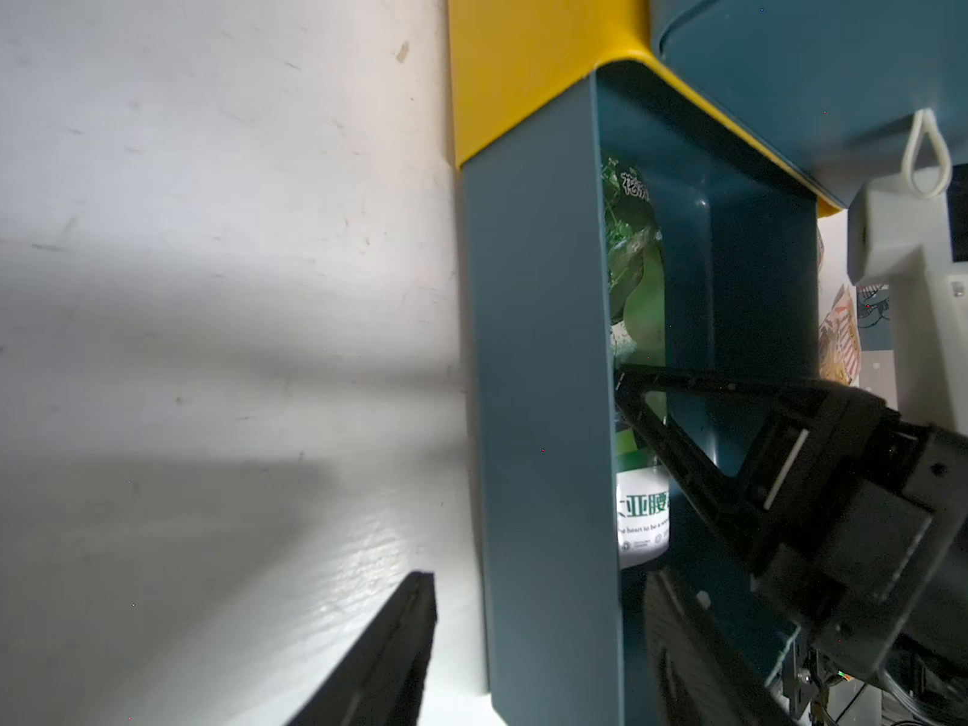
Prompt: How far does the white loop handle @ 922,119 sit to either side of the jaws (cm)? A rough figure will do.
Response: 10 cm right

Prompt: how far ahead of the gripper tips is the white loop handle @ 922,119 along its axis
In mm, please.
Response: 63 mm

